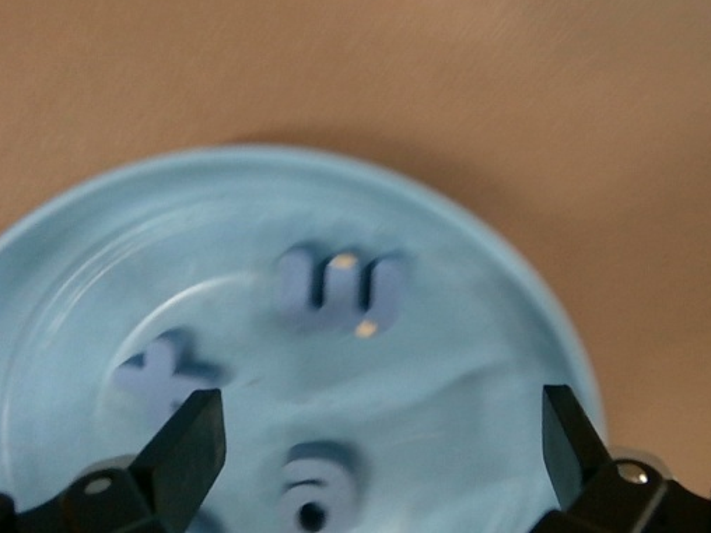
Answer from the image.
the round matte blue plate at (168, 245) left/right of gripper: Left
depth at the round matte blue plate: 16.0 cm
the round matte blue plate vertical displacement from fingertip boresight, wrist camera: 4.6 cm up
